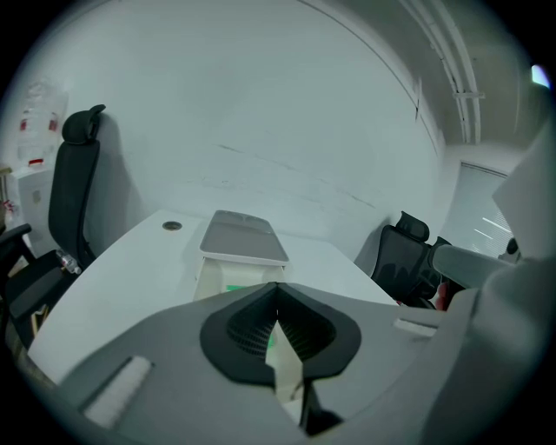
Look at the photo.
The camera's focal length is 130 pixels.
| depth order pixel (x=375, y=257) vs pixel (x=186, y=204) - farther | Pixel (x=375, y=257). |
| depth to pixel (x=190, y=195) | 18.9 inches. |
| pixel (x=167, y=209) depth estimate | 18.4 inches. |
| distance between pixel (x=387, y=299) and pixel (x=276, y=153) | 29.0 inches. |
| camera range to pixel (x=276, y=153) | 20.3 inches. |
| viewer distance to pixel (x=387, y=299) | 14.5 inches. |
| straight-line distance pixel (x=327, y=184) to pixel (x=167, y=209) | 30.2 inches. |
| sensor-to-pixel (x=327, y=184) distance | 25.1 inches. |
